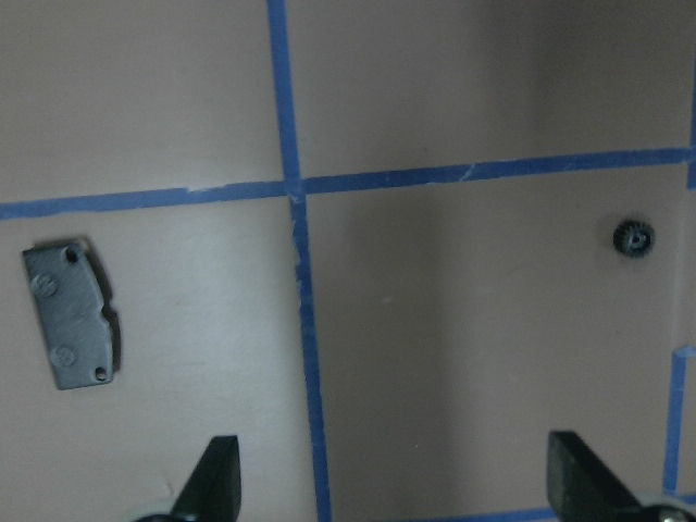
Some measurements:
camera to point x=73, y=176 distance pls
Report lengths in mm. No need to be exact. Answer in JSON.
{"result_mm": 293}

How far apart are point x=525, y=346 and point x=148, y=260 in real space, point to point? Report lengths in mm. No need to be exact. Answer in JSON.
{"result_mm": 244}

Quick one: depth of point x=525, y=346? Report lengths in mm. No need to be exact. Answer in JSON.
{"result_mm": 326}

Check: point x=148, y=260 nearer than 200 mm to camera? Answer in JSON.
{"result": false}

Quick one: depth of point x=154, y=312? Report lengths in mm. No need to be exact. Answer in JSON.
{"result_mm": 314}

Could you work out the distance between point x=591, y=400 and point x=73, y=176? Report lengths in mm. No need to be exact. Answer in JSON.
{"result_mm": 355}

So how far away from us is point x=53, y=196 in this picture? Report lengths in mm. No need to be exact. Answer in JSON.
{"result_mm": 296}

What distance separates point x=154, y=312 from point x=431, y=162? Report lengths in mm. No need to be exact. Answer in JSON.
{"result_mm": 193}

